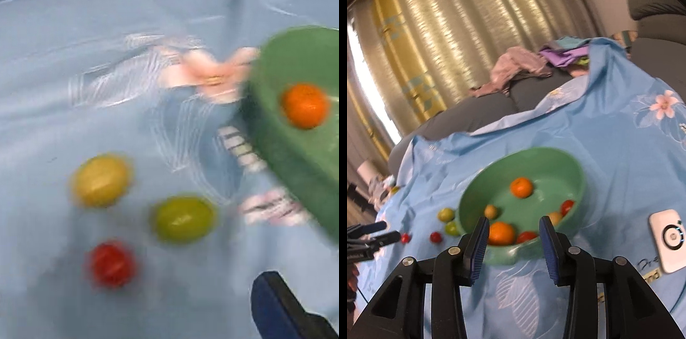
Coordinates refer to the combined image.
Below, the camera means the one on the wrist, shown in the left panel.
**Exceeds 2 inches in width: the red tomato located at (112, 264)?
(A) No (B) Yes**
A

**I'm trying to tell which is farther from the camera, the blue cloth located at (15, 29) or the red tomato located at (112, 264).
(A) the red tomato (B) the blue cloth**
B

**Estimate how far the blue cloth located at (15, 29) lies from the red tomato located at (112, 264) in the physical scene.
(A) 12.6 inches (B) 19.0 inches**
A

